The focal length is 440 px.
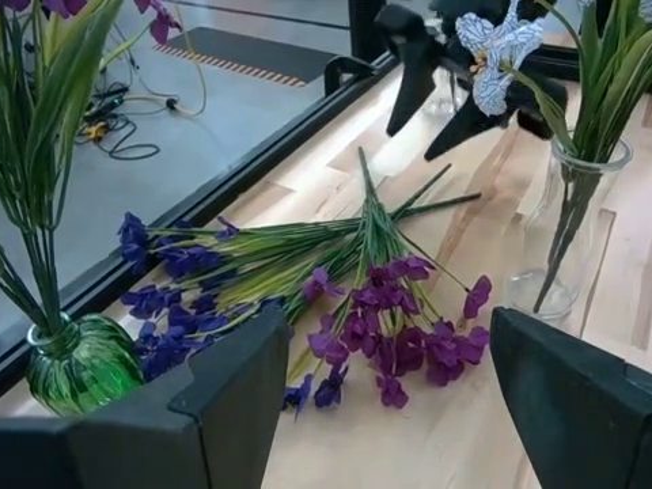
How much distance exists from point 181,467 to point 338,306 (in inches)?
12.19

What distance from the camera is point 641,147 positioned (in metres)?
0.488

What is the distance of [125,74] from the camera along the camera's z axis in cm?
291.2

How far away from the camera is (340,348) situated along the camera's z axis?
0.958ft

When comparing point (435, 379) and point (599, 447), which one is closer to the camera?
point (599, 447)

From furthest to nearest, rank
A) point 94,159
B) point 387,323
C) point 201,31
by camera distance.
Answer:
point 201,31, point 94,159, point 387,323

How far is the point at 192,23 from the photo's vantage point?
349.9 centimetres

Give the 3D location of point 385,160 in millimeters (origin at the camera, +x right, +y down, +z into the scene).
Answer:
(70, -99, 518)

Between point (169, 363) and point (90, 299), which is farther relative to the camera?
point (90, 299)

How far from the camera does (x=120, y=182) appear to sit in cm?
208.9

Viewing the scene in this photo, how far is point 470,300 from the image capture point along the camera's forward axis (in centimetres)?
34.1

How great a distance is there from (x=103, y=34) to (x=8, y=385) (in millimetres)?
277

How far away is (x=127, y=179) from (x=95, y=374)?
199.4 centimetres

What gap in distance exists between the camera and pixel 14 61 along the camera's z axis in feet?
0.772

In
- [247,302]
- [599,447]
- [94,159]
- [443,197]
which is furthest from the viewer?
[94,159]

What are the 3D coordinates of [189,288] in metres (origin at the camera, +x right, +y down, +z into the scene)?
(-0.119, 0.039, 0.392)

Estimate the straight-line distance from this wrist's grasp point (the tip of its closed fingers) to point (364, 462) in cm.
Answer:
20.8

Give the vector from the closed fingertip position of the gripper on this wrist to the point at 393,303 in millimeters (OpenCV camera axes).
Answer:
(31, 22, 201)

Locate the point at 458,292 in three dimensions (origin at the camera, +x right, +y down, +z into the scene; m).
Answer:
(0.113, 0.041, 0.367)

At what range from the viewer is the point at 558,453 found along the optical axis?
0.245 feet

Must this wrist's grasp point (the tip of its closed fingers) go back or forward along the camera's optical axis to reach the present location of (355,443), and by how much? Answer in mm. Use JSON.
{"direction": "forward", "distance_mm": 179}

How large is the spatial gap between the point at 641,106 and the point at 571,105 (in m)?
0.087

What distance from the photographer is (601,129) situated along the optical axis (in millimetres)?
235

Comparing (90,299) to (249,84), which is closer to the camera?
(90,299)

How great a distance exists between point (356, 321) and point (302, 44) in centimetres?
307.4

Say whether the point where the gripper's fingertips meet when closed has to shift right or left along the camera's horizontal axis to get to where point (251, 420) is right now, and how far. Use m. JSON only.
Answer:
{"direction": "left", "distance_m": 0.030}

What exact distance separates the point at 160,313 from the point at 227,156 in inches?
74.16
